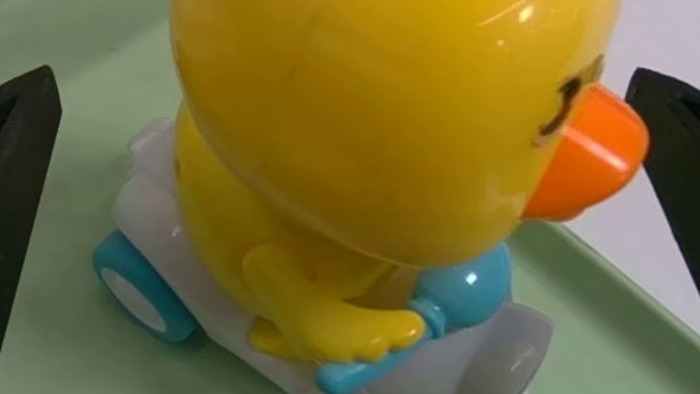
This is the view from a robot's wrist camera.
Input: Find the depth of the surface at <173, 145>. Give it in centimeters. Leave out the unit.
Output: 15
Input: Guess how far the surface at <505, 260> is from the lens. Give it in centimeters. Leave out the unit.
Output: 13
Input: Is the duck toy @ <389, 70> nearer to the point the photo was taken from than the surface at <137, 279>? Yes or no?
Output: Yes.
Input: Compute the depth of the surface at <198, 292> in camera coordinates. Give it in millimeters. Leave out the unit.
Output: 137
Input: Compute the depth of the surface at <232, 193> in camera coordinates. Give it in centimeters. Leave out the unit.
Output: 12
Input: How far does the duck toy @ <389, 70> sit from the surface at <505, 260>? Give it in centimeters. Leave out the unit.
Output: 6
